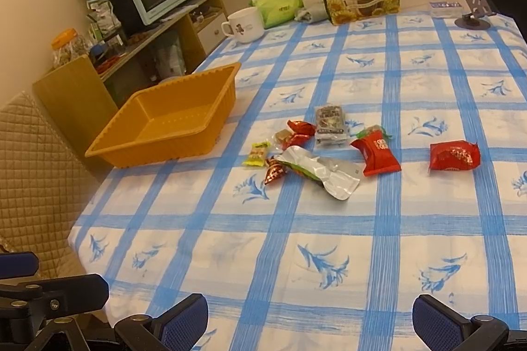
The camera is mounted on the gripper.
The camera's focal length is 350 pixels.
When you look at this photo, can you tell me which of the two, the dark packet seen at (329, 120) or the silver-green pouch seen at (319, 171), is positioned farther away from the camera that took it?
the dark packet

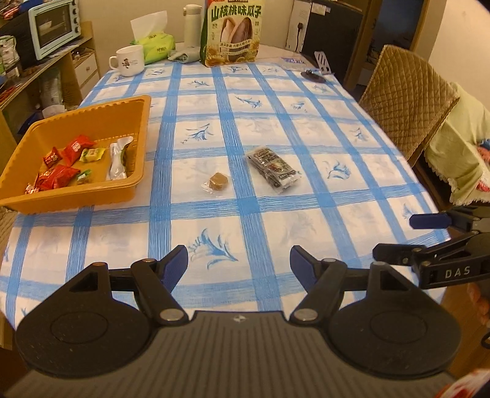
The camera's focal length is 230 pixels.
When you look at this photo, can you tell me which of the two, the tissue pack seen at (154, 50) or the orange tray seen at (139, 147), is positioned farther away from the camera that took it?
the tissue pack

